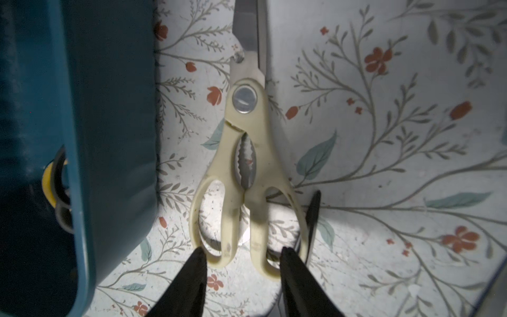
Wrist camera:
My hand camera: how far up or down to the cream-white scissors from my aim? Report lengths in centimetres. Format: JSON Positive means up.
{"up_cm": 6.2}
how far do I still have to push forward to be even with the cream-white scissors
Report lengths in centimetres. Format: JSON
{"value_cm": 4.6}
